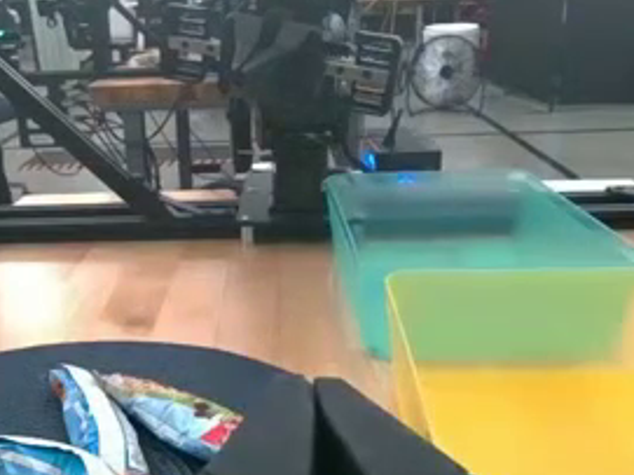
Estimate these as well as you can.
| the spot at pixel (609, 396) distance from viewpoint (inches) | 18 |
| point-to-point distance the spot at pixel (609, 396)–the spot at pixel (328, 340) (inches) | 7 |
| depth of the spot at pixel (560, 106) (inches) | 237 |
